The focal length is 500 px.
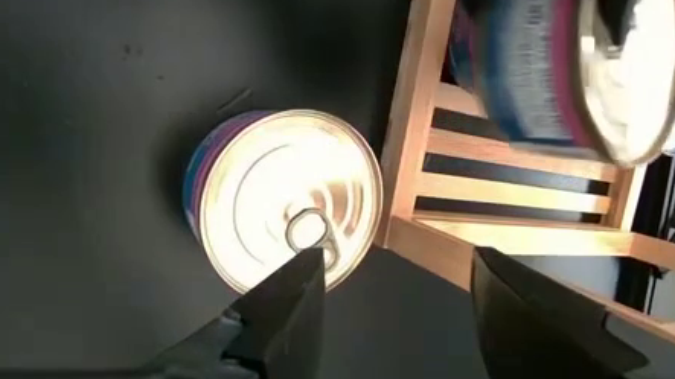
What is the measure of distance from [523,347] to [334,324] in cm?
22.0

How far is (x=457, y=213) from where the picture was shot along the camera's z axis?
322 mm

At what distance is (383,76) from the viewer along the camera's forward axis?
0.903 ft

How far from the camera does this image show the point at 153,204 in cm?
22.6

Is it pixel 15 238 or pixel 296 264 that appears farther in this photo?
pixel 15 238

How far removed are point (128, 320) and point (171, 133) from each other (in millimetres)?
89

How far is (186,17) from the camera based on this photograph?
0.217 m

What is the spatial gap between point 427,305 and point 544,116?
7.59 inches

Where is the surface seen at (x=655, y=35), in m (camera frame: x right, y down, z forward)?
(0.113, -0.055, 0.172)

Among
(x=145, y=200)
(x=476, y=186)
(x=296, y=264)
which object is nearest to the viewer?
(x=296, y=264)

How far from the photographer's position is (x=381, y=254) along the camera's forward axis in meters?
0.300

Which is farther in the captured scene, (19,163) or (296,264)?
(19,163)

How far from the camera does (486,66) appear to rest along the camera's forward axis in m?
0.175

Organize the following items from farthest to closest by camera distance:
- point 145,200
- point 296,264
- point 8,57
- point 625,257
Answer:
point 625,257, point 145,200, point 8,57, point 296,264

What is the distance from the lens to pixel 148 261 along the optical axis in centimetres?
23.0

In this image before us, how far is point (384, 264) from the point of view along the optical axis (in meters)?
0.303

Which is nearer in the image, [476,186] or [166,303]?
[166,303]

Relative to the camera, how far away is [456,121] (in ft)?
1.015

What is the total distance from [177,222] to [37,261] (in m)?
0.058

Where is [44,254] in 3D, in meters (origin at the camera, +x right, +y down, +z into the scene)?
(-0.122, 0.027, 0.208)

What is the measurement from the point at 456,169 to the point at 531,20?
165mm

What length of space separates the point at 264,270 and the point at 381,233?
0.085 meters

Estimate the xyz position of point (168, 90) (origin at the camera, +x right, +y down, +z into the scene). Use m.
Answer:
(-0.074, -0.044, 0.219)
